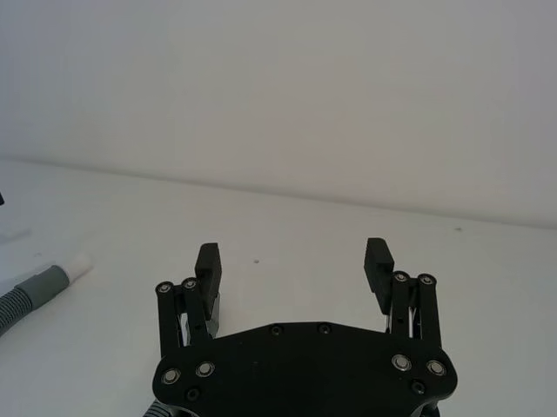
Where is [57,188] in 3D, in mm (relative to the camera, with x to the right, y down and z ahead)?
(-340, -29, 517)

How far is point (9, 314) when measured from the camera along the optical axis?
0.287 metres

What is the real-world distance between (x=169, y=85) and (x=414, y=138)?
1.105 ft

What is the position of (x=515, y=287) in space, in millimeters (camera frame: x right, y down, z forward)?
(241, 82, 346)

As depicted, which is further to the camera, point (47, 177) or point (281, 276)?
point (47, 177)

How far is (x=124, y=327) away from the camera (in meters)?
0.308

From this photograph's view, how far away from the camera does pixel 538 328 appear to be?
30.3 cm

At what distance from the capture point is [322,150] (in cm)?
46.6

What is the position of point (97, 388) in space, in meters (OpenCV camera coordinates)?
(-0.142, 0.140, 0.262)

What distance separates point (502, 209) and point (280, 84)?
32.9 centimetres

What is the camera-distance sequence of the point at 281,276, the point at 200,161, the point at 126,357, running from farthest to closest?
the point at 200,161 → the point at 281,276 → the point at 126,357

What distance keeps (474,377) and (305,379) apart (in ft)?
0.747

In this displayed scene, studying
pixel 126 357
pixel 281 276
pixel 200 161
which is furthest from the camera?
pixel 200 161

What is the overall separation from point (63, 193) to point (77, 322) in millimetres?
272

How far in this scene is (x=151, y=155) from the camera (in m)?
0.549

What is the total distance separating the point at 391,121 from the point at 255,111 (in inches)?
6.95

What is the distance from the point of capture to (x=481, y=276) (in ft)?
1.187

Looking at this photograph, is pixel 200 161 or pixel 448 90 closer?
pixel 448 90

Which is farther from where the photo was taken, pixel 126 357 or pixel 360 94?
pixel 360 94

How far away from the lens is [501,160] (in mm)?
408

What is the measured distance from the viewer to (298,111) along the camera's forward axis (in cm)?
44.5

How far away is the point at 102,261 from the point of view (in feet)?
1.241

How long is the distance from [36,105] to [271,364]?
25.13 inches
